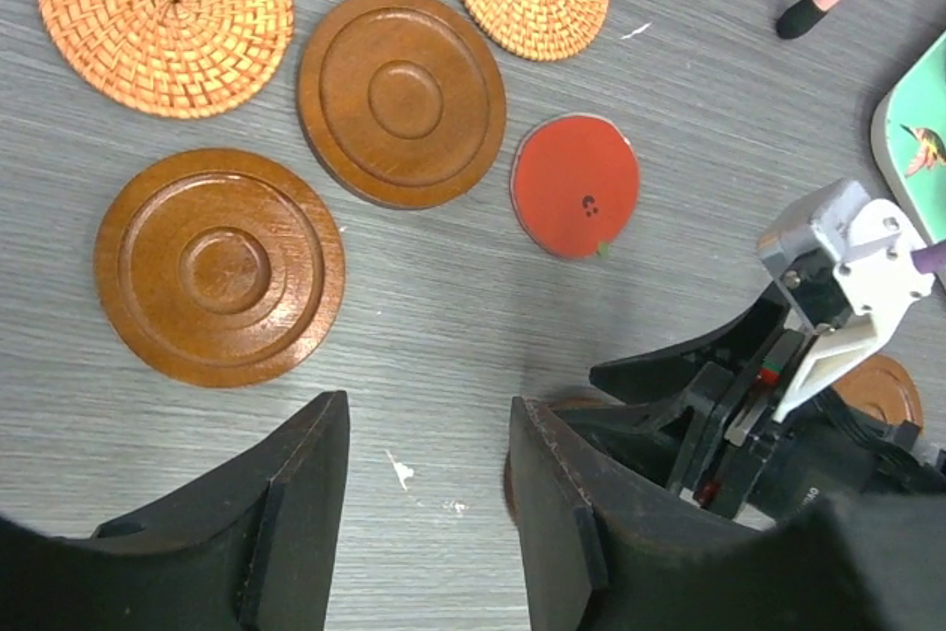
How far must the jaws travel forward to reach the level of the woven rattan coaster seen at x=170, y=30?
about 20.6 cm
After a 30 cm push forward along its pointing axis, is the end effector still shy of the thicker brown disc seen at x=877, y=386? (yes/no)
no
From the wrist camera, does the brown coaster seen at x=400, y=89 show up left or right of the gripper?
left
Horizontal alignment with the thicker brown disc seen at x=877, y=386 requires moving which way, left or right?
right
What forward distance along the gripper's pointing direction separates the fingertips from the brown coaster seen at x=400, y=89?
about 22.0 cm
